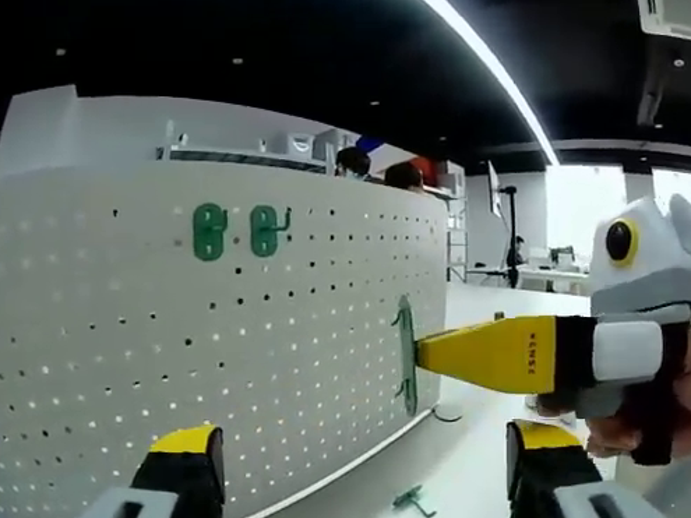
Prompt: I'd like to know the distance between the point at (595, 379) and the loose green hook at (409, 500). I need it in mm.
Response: 314 millimetres

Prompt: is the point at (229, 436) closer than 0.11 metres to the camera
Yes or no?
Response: No

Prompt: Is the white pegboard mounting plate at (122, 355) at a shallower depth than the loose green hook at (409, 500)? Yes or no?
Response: Yes

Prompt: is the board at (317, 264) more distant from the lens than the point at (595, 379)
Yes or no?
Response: Yes

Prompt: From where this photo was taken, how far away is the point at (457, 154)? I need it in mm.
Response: 4646 millimetres

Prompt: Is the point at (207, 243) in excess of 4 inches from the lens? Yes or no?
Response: Yes

